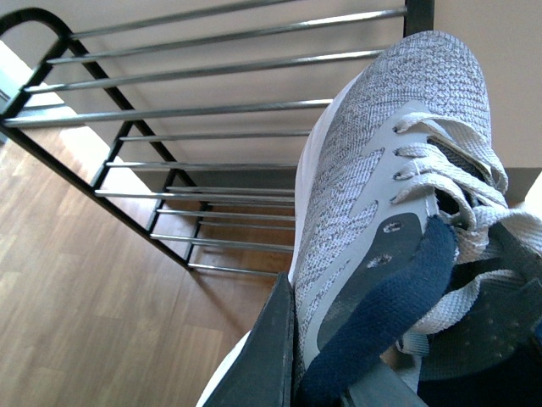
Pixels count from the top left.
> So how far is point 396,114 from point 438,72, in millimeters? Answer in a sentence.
The estimated distance from point 438,72 to point 396,114 is 31 millimeters.
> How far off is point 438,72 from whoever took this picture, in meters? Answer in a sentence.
Point 438,72 is at a depth of 0.133 meters.
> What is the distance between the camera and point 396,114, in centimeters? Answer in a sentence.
The distance between the lens and point 396,114 is 12.1 centimeters.
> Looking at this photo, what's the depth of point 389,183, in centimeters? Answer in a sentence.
The depth of point 389,183 is 9.2 centimeters.
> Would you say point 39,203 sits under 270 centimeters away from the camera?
yes
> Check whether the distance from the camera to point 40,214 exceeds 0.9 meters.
yes
